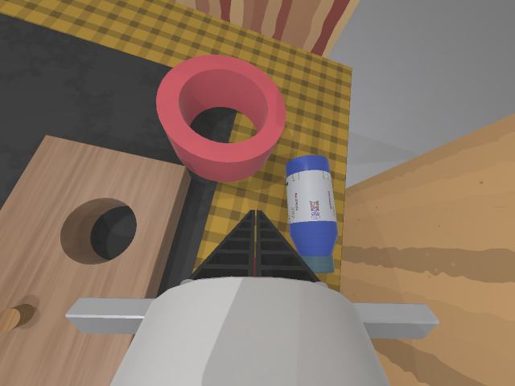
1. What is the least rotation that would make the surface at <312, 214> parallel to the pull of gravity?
approximately 65°
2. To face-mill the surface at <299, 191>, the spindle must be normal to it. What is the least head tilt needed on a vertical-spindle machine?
approximately 50°
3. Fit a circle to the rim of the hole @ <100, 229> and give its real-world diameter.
approximately 4.7 cm
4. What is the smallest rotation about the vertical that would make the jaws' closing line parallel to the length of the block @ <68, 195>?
approximately 82°
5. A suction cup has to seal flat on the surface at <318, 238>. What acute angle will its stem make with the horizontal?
approximately 62°
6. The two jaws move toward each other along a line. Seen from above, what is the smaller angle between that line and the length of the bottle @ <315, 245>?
approximately 88°
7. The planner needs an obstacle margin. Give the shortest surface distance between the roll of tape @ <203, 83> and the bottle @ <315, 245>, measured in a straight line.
approximately 1.9 cm
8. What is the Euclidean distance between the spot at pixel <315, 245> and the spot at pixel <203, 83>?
approximately 18.0 cm
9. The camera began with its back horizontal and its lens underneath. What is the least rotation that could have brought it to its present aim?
approximately 19°
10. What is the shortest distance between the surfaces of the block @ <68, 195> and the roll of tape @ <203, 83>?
approximately 0.6 cm
